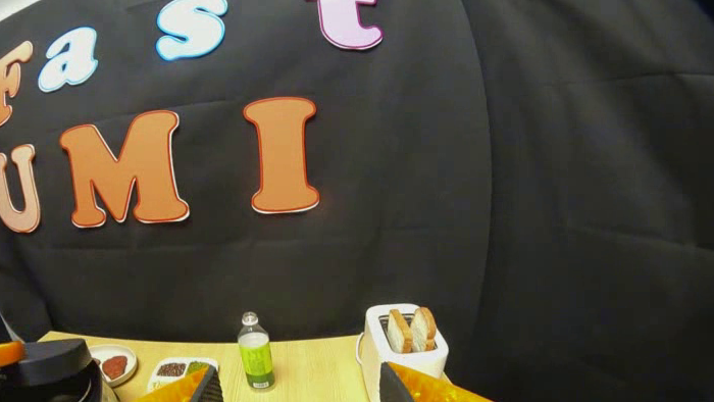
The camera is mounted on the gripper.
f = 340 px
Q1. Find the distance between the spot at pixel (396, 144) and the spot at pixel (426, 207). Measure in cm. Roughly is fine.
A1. Approximately 21 cm.

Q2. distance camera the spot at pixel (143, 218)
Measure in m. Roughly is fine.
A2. Approximately 0.71 m.

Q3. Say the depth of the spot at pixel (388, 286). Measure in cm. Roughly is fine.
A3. Approximately 88 cm.

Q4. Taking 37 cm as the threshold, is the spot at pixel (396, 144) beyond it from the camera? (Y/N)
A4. Y.

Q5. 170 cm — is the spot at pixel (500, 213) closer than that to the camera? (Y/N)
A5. Y.

